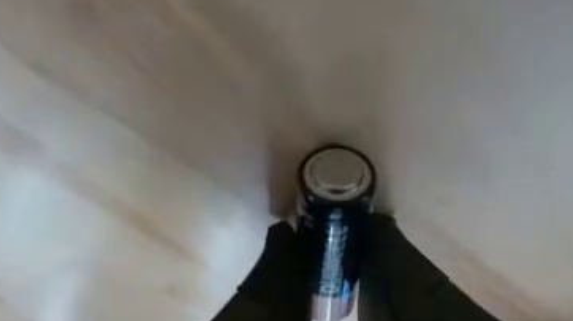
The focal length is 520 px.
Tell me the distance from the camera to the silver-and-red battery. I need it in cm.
8.4

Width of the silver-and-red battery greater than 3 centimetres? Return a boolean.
false

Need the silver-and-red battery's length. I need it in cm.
2.8

